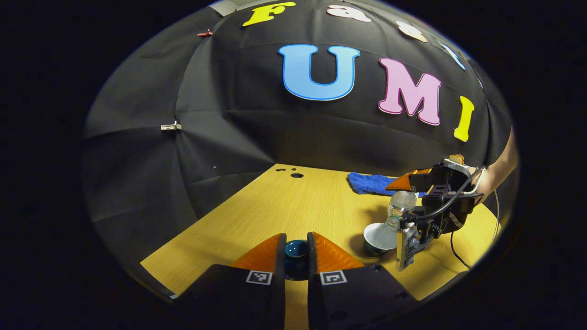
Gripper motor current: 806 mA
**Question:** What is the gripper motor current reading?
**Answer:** 806 mA

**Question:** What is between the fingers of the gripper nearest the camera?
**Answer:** A small, dark, round object with a bluish sheen is between its fingers.

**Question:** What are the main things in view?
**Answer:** Table, two grippers, small containers, blue cloth, colourful letters, dark curtain, part of an arm

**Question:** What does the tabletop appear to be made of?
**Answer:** It appears to be made of light-coloured wood.

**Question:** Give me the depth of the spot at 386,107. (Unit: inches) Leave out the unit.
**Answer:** 18.5

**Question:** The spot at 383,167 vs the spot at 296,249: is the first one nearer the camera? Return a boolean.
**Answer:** False

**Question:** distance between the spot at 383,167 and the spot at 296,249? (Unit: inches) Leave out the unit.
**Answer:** 25.6

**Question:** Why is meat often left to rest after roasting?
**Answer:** Resting helps the meat keep its juices when it is cut.

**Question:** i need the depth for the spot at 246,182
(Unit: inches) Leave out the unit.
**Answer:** 29.3

